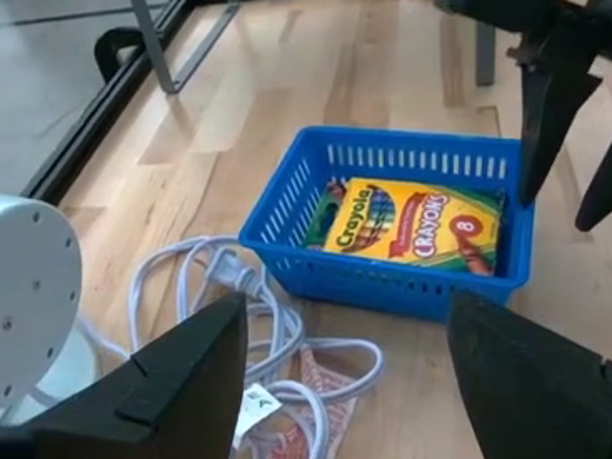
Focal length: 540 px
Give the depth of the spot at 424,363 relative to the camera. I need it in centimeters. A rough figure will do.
29cm.
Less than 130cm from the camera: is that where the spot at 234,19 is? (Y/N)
Y.
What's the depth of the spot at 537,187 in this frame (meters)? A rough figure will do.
Somewhere near 0.27m.
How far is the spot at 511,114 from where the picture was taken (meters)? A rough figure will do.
The depth is 0.44m.
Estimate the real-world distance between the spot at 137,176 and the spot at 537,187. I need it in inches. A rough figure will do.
approx 13in
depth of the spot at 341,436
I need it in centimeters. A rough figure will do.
Somewhere near 27cm.
